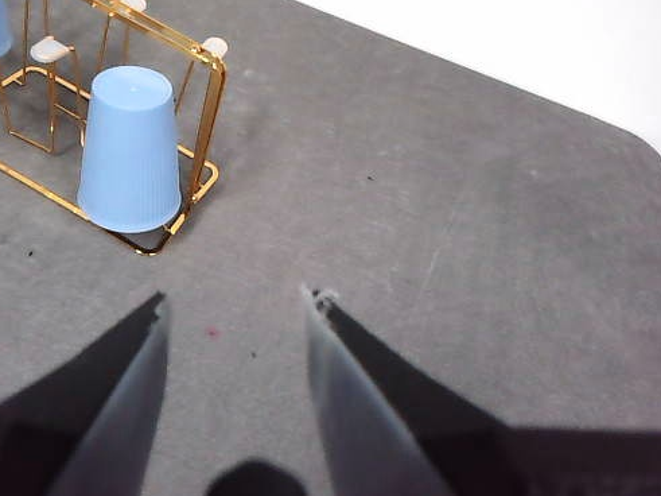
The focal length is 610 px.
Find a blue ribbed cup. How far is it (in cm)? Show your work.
Pixel: (131, 177)
Edge pixels: (128, 66), (128, 232)
Span in the image = 232 - 66 = 166 px
Real span ≈ 12.6 cm
Depth = focal length × real span / span in the image = 610 × 12.6 / 166 = 46.3 cm
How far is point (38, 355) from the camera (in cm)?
43.5
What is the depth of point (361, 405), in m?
0.095
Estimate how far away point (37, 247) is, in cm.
49.1
